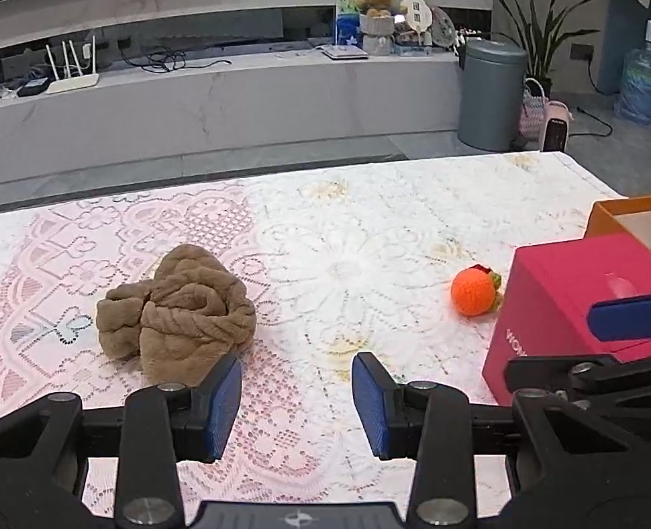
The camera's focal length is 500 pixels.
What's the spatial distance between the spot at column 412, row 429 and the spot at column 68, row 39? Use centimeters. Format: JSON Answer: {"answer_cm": 199.9}
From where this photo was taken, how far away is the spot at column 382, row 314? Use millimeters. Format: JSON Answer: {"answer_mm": 444}
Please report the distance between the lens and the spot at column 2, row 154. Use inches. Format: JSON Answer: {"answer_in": 60.6}
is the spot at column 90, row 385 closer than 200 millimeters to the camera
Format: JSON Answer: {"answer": false}
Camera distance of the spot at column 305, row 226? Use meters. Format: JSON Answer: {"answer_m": 0.562}
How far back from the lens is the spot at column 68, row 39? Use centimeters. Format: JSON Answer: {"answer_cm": 159.1}
